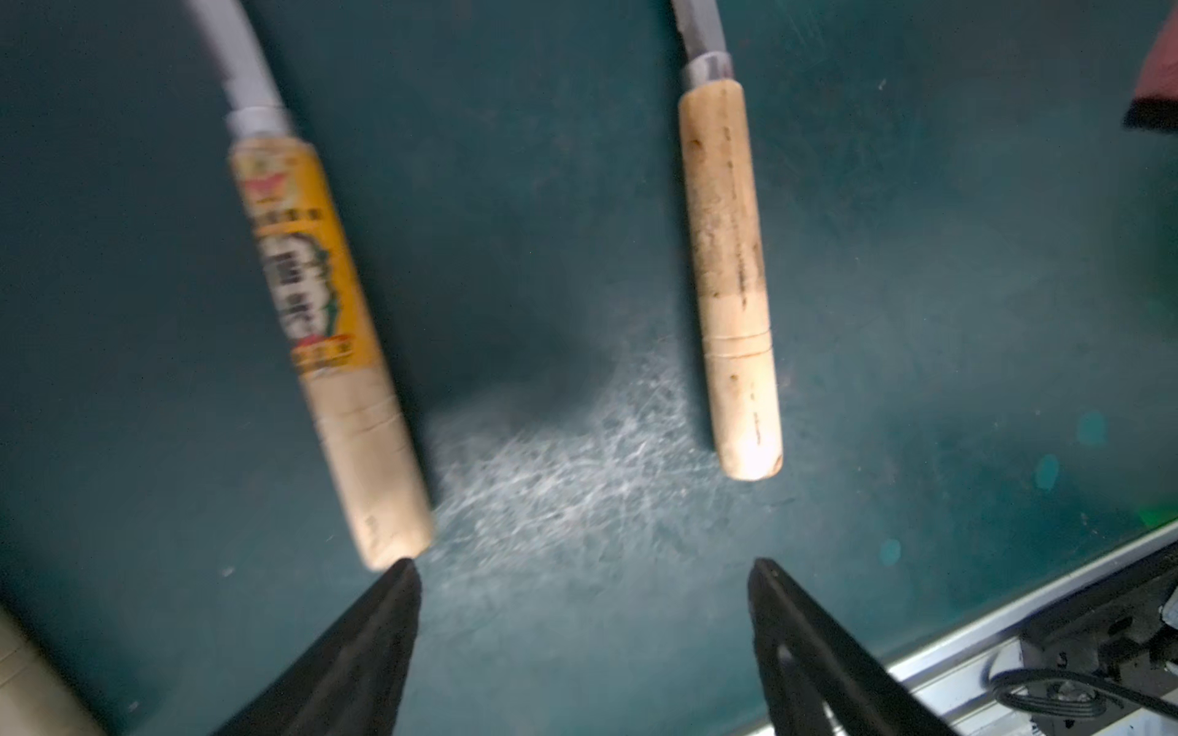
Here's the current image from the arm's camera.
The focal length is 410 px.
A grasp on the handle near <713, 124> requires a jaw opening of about 2 cm.
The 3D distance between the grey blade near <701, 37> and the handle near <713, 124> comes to 3 cm.
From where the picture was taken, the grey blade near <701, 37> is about 14 cm away.
